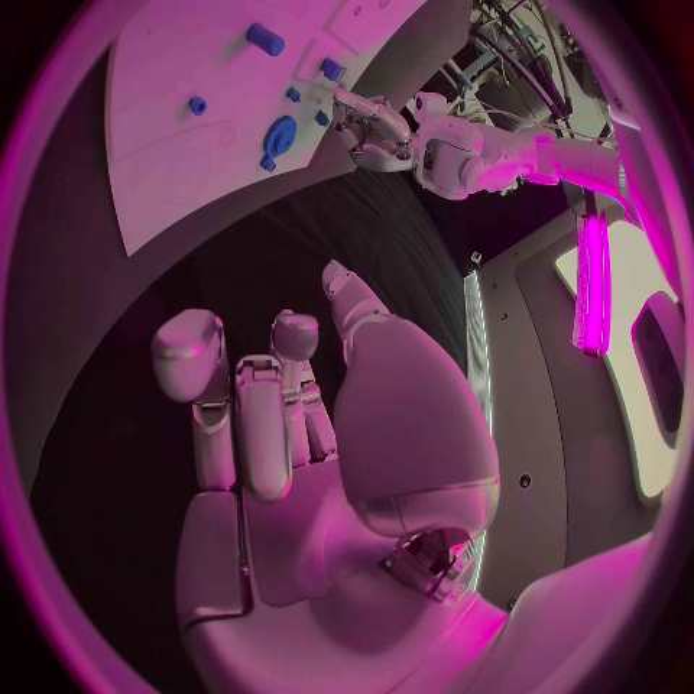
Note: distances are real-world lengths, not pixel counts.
The distance of the spot at pixel x=366, y=219 from the spot at pixel x=292, y=136 is about 4.1 ft.
The distance of the spot at pixel x=480, y=258 from the spot at pixel x=496, y=346 is about 4.6 ft.
The distance of the spot at pixel x=480, y=279 from the spot at pixel x=347, y=191 is about 6.7 ft.
The estimated depth of the spot at pixel x=467, y=227 from the camera is 7.1 ft.
Of the spot at pixel x=480, y=258 and the spot at pixel x=366, y=219, the shallower in depth is the spot at pixel x=366, y=219.
The estimated depth of the spot at pixel x=496, y=346 from the camera is 4.9 ft.
Along the camera's viewing axis, the spot at pixel x=480, y=279 is 7.1 ft out.
